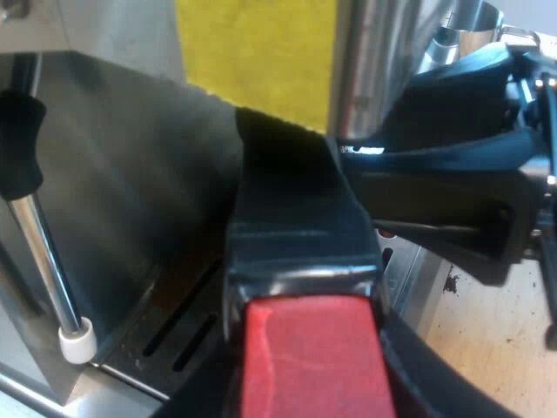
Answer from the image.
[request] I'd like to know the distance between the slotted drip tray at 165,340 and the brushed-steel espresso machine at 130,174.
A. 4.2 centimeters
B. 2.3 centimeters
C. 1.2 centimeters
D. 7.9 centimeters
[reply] D
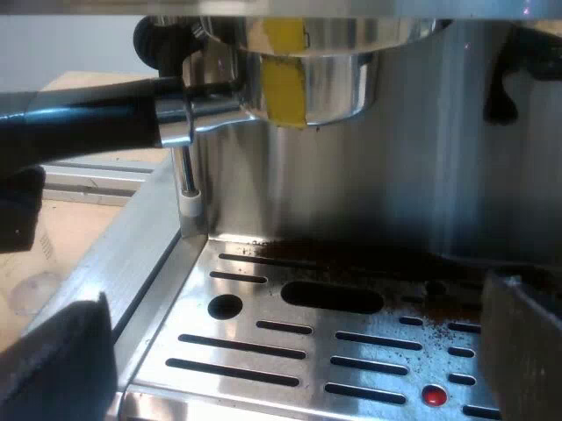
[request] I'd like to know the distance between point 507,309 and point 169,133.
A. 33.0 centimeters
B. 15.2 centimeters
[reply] B
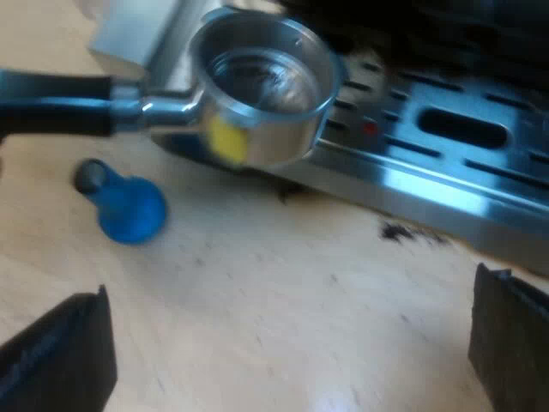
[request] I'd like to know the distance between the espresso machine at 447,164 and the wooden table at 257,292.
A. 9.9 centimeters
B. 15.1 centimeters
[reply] B
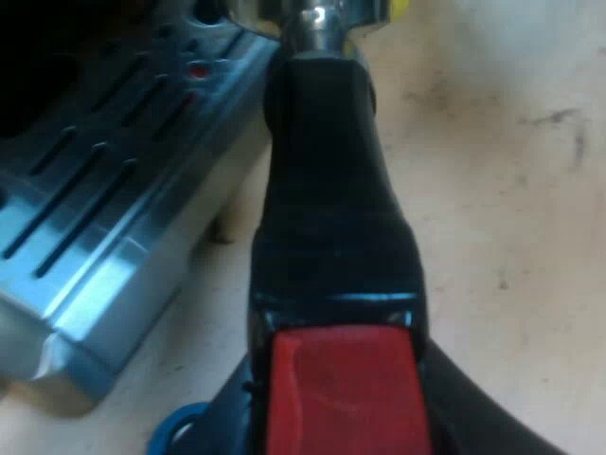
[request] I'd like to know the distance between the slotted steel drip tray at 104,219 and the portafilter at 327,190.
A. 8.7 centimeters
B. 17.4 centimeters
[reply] B
